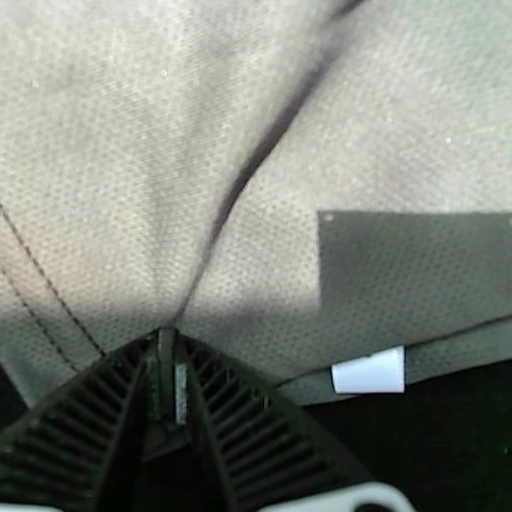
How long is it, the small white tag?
Roughly 1.7 centimetres
